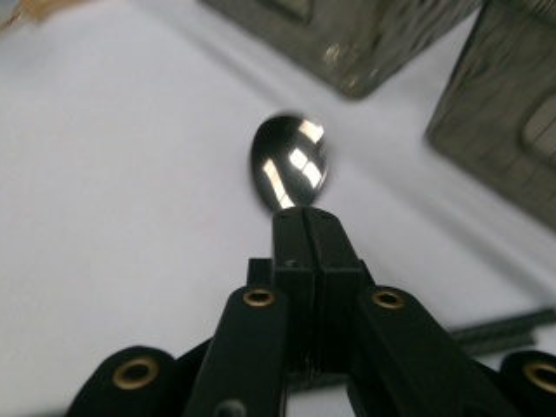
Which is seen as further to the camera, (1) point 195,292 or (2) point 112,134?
(2) point 112,134

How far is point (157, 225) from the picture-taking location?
0.177 metres

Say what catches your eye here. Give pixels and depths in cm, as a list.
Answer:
- metal spoon (291,169): 17.4 cm

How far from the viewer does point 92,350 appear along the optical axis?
15.1 centimetres

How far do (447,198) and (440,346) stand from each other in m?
0.130

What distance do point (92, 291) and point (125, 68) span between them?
0.142 m

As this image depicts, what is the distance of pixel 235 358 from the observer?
0.054 m

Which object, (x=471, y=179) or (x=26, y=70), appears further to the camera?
(x=26, y=70)

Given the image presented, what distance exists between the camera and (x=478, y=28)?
13.3cm

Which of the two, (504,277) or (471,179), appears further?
(471,179)

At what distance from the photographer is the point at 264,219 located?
0.175 meters

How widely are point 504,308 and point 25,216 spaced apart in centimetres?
22.2

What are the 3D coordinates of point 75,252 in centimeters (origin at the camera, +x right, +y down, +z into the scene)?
(-9.5, 2.1, 17.2)

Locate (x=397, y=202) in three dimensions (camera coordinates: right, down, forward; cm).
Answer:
(5.4, -0.3, 17.5)

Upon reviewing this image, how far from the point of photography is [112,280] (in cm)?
16.5

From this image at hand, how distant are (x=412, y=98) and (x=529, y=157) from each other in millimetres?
73

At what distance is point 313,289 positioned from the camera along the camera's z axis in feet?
0.237

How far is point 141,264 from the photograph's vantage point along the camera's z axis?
0.549 ft
